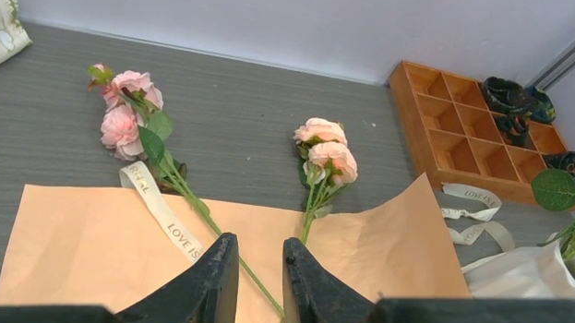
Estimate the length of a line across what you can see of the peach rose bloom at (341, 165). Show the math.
Real size ≈ 7.3 cm
Endpoints: (317, 144), (355, 178)
Size in pixels = sqrt((355 - 317)^2 + (178 - 144)^2) = 51 px
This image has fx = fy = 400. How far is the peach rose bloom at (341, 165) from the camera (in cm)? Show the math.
Depth = focal length * real size / size in pixels = 400 * 7.3 / 51 = 57.3 cm
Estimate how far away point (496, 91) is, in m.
0.789
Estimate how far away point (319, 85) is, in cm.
71.6
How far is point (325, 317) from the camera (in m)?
0.072
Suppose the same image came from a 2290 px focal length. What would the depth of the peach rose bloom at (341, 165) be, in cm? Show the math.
Depth = focal length * real size / size in pixels = 2290 * 7.3 / 51 = 327.8 cm
